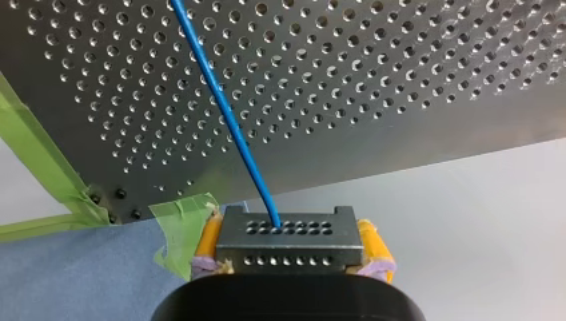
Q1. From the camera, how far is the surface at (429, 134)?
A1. The camera is 14.2 inches from the surface at (429, 134).

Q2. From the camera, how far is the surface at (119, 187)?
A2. The camera is 15.9 inches from the surface at (119, 187).

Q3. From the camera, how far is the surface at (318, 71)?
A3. The camera is 12.7 inches from the surface at (318, 71).

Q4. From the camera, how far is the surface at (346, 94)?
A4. The camera is 13.2 inches from the surface at (346, 94).

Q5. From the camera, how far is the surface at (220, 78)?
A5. The camera is 12.8 inches from the surface at (220, 78).

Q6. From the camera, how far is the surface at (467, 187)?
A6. The camera is 15.9 inches from the surface at (467, 187).

